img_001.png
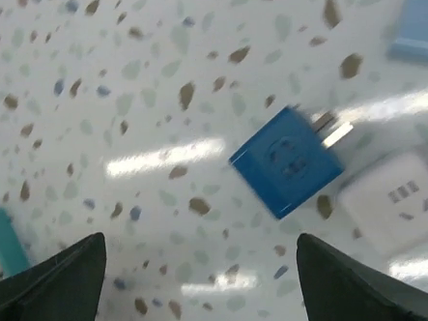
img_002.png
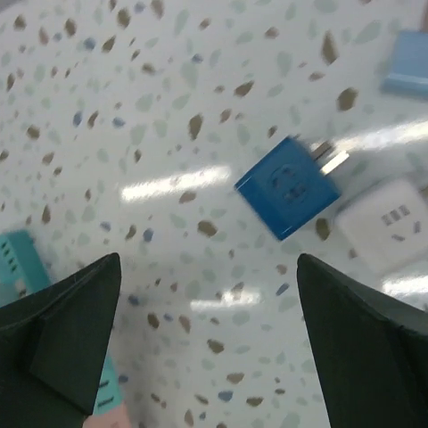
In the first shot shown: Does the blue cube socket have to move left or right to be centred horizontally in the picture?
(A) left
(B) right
A
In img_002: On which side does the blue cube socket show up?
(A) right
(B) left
A
